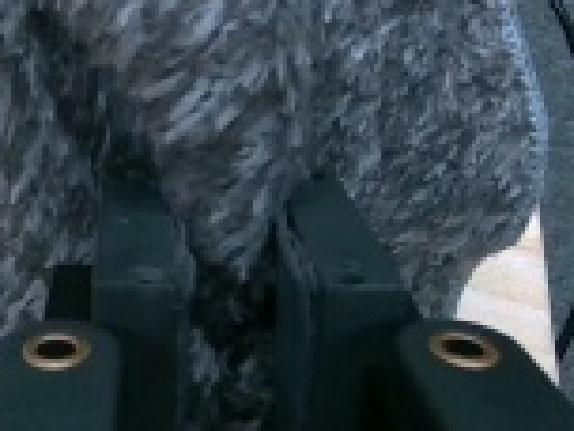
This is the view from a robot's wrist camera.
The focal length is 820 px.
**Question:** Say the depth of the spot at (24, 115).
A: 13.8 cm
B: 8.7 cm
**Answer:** B

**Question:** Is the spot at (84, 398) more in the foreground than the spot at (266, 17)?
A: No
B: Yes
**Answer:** B

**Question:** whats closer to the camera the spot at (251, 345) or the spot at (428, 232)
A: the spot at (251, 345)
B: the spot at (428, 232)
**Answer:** A

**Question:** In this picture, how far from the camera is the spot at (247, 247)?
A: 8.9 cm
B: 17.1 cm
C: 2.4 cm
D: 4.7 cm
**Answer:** A

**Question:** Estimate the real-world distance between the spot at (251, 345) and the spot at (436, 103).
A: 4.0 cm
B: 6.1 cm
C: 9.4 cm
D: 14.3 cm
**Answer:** A

